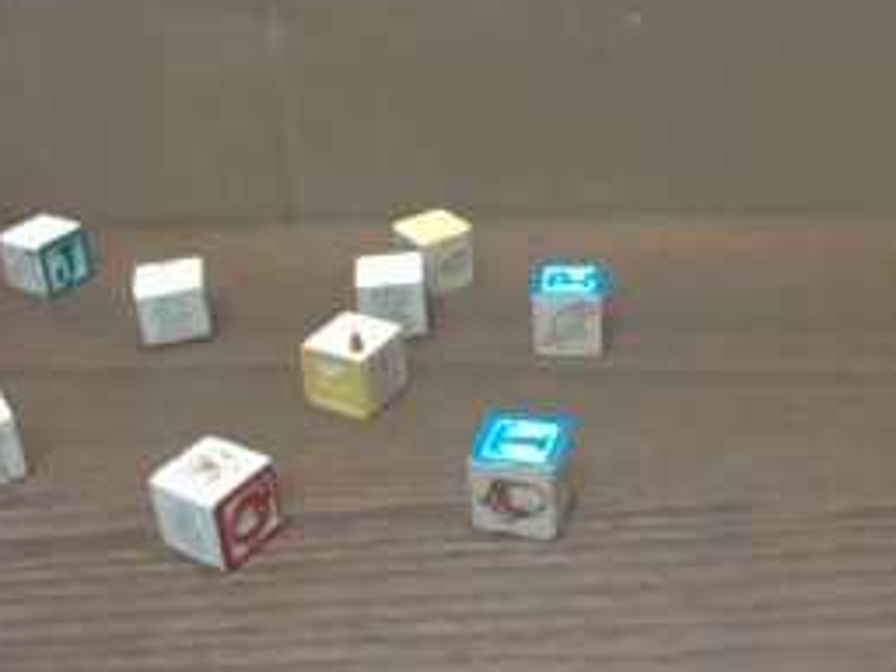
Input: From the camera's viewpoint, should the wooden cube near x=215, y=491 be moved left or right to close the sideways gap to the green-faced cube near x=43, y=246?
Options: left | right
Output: left
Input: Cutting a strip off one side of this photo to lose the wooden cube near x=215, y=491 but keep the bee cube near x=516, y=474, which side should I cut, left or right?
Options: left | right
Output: left
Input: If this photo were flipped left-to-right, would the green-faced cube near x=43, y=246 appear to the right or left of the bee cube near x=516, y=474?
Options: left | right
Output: right
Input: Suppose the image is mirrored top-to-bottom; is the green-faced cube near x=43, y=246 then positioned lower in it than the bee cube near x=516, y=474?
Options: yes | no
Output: yes
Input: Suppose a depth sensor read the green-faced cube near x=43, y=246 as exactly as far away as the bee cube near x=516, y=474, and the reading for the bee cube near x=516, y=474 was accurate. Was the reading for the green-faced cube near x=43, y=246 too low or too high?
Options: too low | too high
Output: too low
